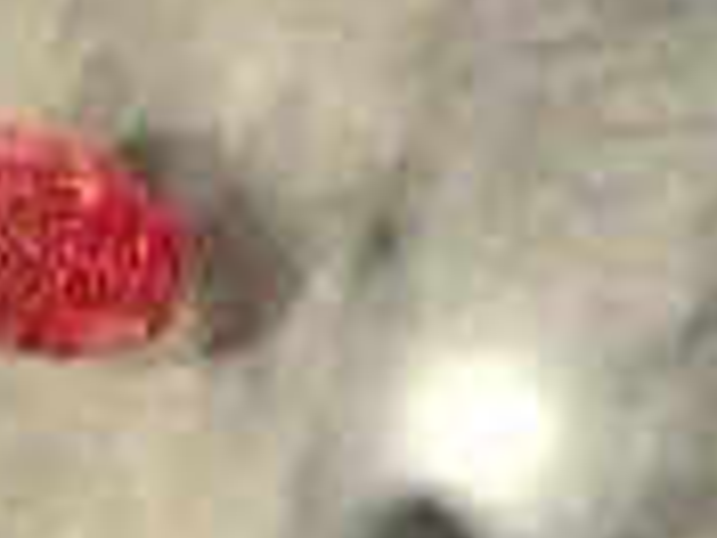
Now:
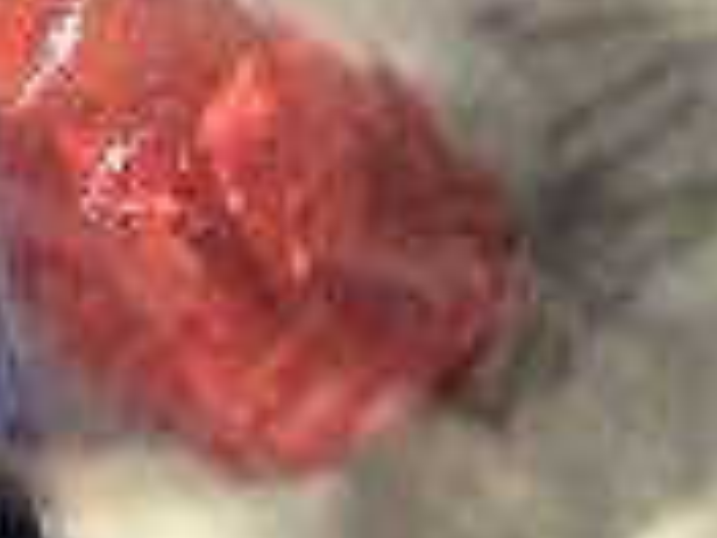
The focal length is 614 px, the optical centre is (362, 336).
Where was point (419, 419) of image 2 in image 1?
[32, 365]
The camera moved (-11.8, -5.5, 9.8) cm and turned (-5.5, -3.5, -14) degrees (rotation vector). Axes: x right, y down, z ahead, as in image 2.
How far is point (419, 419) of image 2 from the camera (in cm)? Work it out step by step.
Same point in image 1: (32, 365)
Lens distortion: too large to triangulate
Estimated depth ≈ 12.0 cm
